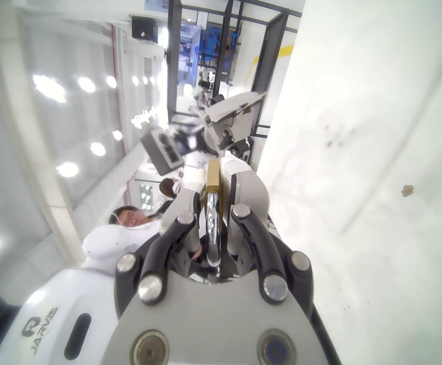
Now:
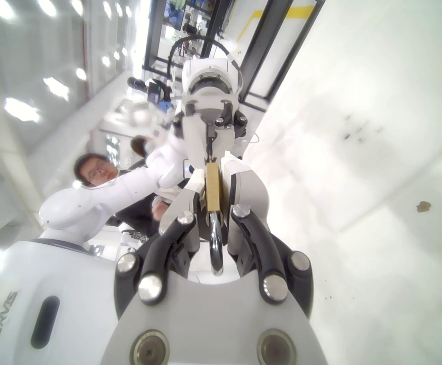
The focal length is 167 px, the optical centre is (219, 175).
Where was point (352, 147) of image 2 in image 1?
[334, 151]
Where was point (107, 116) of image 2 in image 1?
[141, 167]
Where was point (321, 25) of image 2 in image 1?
[295, 59]
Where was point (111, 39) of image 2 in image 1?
[140, 104]
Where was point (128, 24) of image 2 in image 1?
[153, 89]
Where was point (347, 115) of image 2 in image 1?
[326, 125]
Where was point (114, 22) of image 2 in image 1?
[142, 90]
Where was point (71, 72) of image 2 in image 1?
[109, 134]
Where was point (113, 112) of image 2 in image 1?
[145, 163]
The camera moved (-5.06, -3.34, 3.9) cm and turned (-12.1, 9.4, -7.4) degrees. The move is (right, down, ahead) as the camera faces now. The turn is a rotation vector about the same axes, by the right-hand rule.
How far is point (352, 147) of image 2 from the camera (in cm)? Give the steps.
Match in image 1: (334, 151)
Lens distortion: too large to triangulate
Depth by eye ≈ 25.1 cm
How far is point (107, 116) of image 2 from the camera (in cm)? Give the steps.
Match in image 1: (141, 167)
Lens distortion: small
Without the rotation = (141, 167) rotated by (12.1, -9.4, 7.4) degrees = (105, 114)
Disparity in x = 105 - 107 = -2 px, too small to triangulate
Depth by eye ≈ 432.3 cm
